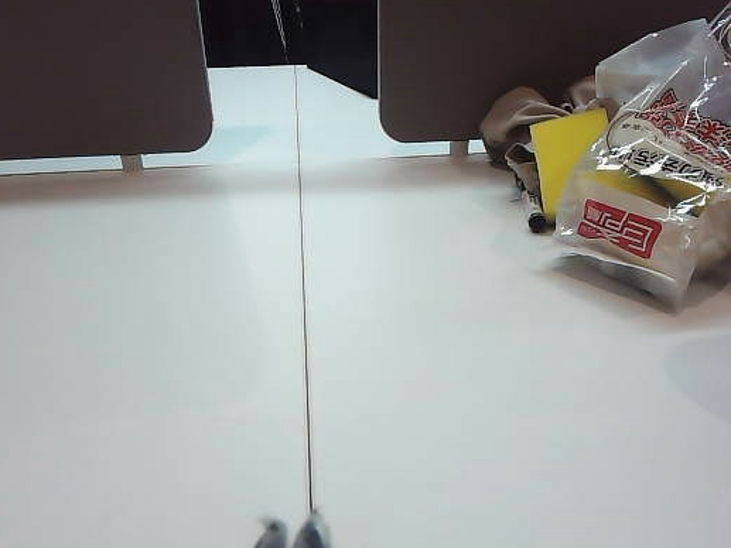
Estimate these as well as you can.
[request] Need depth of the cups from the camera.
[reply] I don't see the cups anywhere in the frame.
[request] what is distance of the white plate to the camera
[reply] I don't see any white plate in this image.
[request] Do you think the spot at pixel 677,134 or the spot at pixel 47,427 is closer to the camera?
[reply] The spot at pixel 47,427.
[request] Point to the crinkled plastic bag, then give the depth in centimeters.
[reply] 666,151, 49.4cm
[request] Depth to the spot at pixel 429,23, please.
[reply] ~72.1cm.
